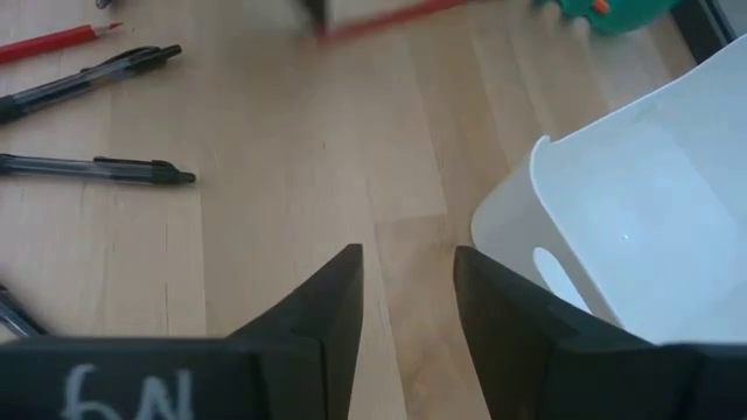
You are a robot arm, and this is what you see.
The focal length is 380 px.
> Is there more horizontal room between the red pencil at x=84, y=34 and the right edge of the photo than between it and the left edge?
Yes
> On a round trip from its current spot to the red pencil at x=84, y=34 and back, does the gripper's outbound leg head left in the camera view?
Yes
